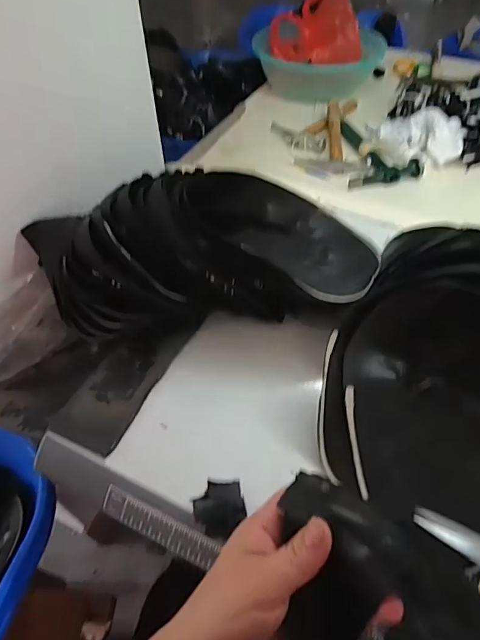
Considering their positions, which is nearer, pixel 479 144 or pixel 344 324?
pixel 344 324

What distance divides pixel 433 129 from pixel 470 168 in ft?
0.34

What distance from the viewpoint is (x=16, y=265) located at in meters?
0.57

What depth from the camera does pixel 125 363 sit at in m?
0.47

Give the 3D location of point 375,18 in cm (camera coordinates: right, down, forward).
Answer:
(49.2, -109.8, 155.3)

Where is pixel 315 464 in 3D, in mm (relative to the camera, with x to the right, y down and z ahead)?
(70, 133, 405)

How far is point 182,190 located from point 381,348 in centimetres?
26.6

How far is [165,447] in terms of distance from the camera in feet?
1.38

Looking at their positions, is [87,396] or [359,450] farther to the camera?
[87,396]

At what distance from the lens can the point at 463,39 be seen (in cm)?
199.4

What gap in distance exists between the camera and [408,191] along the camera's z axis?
0.77 metres

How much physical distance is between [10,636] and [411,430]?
23.04 inches

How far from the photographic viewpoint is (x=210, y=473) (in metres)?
0.41

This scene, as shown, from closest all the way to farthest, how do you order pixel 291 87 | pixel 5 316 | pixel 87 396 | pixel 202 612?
pixel 202 612 < pixel 87 396 < pixel 5 316 < pixel 291 87

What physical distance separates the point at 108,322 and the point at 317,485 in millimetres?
294

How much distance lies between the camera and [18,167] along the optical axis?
0.68 meters

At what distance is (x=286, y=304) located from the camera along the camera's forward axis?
1.574 ft

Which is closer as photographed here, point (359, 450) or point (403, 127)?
point (359, 450)

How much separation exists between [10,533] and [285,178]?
2.232 feet

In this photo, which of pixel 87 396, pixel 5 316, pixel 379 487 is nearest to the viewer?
pixel 379 487

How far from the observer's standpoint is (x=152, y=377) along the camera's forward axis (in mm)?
469

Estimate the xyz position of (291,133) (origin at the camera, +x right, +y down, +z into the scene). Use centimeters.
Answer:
(10.5, -38.3, 88.6)

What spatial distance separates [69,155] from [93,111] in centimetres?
9.2
